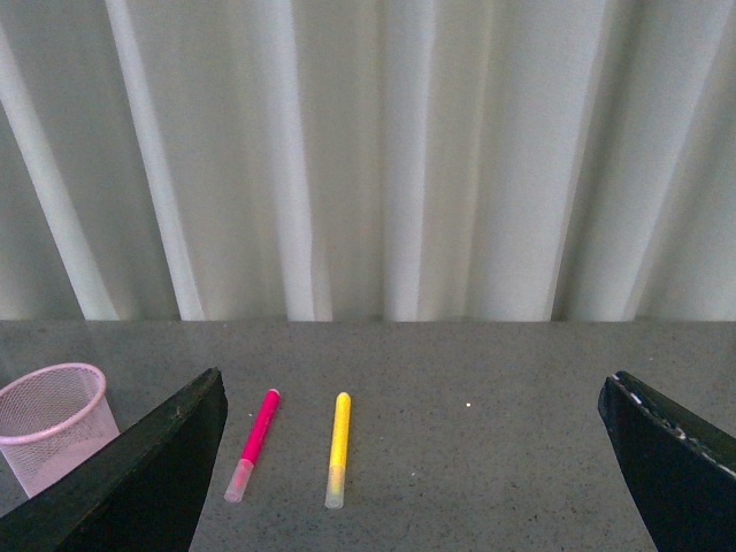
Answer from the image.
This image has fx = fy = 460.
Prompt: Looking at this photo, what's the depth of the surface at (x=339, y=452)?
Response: about 44 centimeters

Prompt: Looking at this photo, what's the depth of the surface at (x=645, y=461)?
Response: about 8 centimeters

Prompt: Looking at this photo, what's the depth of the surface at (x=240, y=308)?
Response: about 69 centimeters

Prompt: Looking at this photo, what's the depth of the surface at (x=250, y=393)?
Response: about 53 centimeters

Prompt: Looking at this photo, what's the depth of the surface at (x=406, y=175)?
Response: about 57 centimeters

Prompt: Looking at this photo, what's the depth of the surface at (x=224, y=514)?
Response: about 39 centimeters

